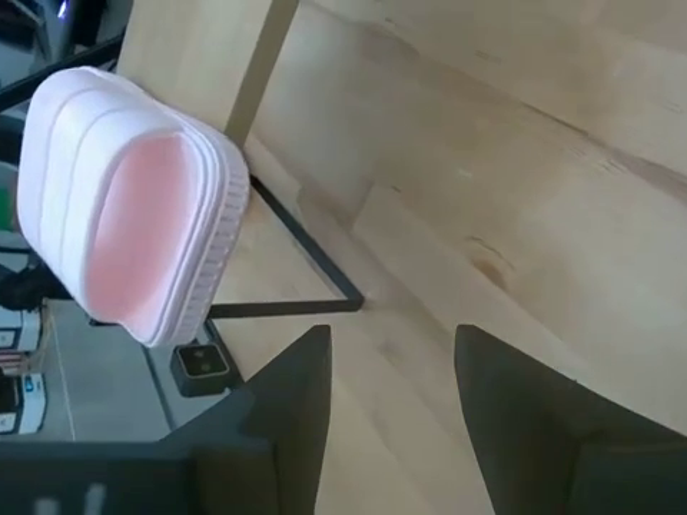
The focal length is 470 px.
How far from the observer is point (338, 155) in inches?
14.98

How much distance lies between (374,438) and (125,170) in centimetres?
24.1

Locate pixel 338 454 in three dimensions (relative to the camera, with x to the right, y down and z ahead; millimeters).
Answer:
(-4, 149, 350)

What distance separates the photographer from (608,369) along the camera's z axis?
216 mm

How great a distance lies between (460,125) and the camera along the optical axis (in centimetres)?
29.2

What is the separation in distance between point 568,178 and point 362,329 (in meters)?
0.17

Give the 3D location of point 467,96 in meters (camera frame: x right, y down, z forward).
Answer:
(0.078, -0.101, 0.289)

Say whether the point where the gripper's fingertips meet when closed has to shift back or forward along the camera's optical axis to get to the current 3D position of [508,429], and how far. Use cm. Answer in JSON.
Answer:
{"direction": "back", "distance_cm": 3.1}

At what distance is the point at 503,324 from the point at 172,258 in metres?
0.18

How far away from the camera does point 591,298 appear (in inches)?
8.84

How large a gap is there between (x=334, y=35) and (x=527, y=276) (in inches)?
10.67

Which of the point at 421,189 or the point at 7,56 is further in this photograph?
the point at 7,56

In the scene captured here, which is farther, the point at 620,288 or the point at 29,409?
the point at 29,409

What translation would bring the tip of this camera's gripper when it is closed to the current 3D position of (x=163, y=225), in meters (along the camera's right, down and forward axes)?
(-0.082, -0.032, 0.070)

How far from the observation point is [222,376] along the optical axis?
457 millimetres

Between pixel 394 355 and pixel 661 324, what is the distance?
162mm

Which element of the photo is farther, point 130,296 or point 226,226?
point 130,296

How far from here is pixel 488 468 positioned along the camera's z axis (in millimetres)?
86

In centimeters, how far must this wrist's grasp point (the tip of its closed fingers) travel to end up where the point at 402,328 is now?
20.9

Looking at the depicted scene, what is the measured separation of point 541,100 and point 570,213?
2.61 inches

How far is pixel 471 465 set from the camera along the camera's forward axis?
10.38 inches

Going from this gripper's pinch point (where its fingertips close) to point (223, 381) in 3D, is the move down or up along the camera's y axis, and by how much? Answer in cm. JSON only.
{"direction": "down", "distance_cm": 10.3}

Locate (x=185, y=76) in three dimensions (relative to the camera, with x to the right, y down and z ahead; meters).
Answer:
(-0.090, -0.103, 0.266)

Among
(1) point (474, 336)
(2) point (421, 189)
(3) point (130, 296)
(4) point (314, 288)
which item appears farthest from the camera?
(4) point (314, 288)

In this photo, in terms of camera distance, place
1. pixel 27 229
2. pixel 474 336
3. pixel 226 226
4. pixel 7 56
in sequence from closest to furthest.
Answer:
pixel 474 336 < pixel 226 226 < pixel 27 229 < pixel 7 56

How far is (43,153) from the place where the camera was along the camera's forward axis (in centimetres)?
20.6

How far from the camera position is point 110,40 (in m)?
0.65
